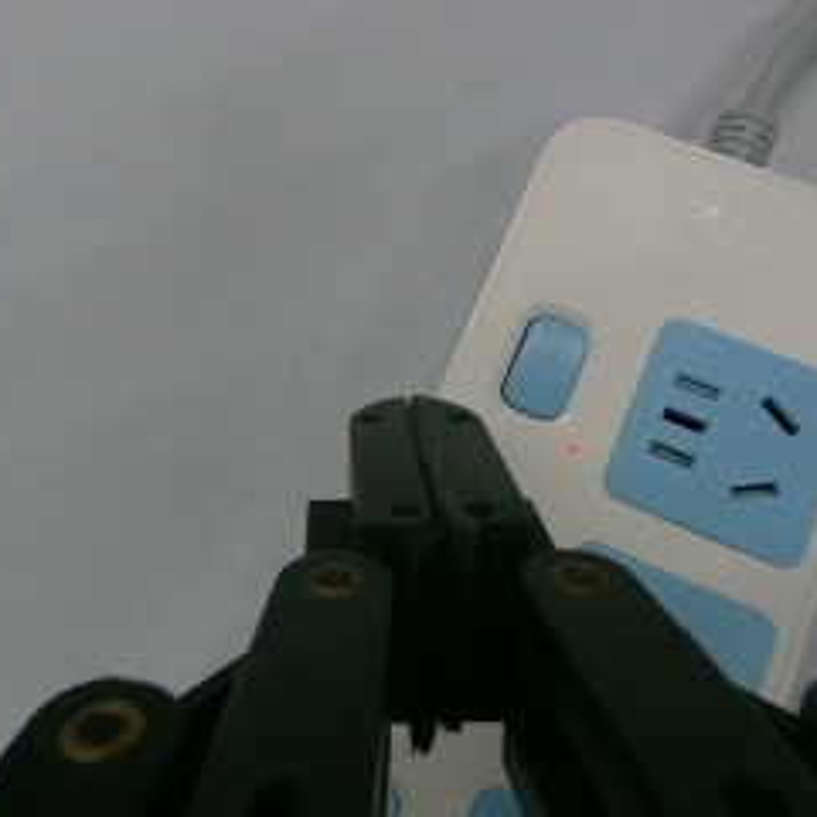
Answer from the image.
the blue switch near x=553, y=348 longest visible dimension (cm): 2
